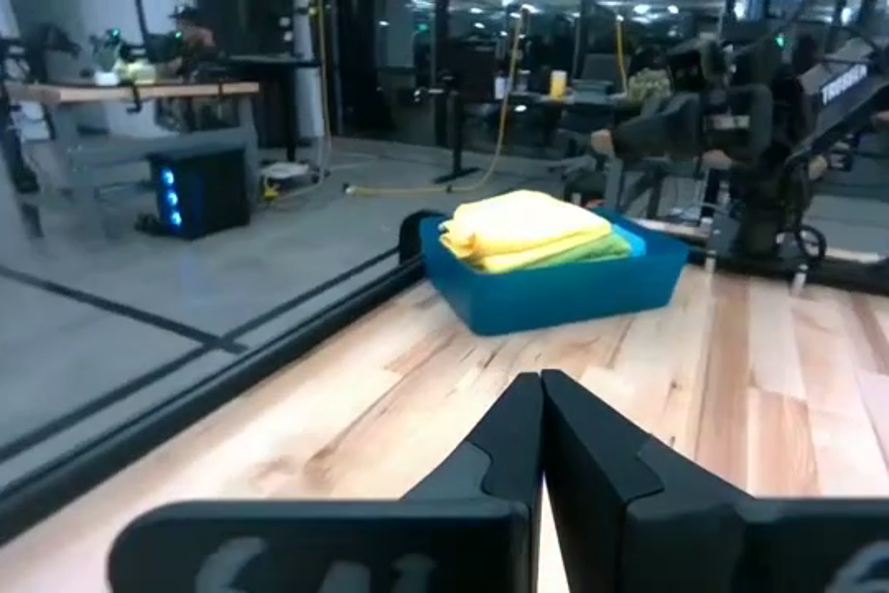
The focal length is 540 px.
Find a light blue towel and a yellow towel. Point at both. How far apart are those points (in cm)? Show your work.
Light blue towel: pixel (637, 246), depth ≈ 54.2 cm
Yellow towel: pixel (517, 223), depth ≈ 52.0 cm
Difference across the image ≈ 12.5 cm
Depth difference = 54.2 - 52.0 = 2.2 cm
Total distance = √(difference across the image² + depth difference²) = √(12.5² + 2.2²) = 12.7 cm
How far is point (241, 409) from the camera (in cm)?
39.3
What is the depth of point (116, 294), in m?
2.39
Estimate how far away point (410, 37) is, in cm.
441.9
